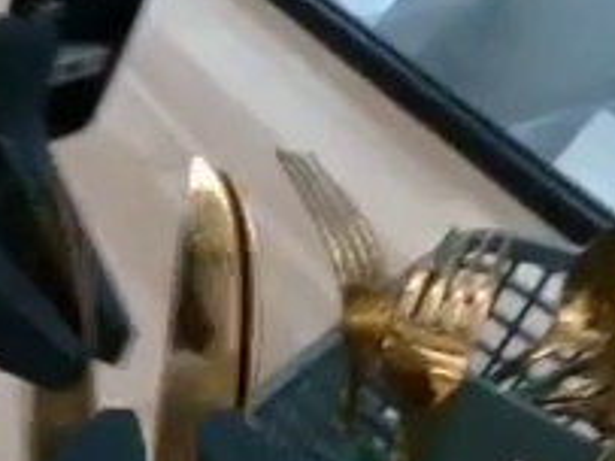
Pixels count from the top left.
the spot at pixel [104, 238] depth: 0.51 m
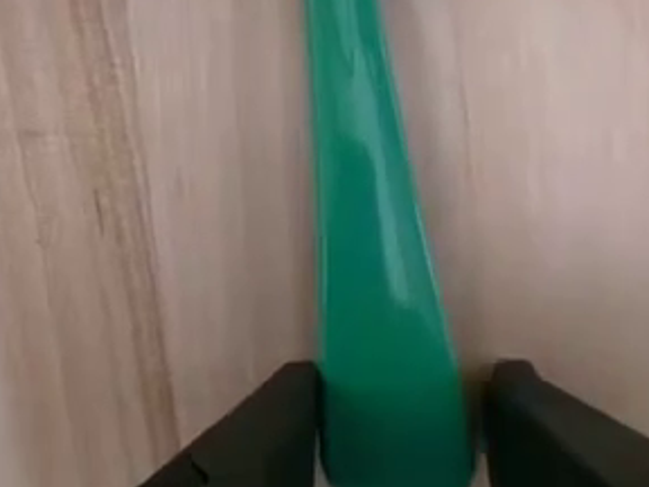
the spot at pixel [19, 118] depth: 0.10 m
